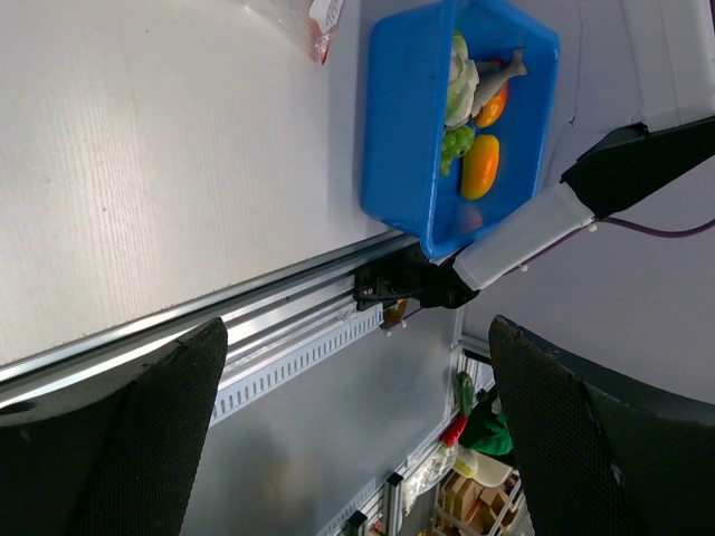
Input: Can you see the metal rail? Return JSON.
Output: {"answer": true}
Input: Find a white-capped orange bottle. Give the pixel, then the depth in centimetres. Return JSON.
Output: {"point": null, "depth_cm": null}
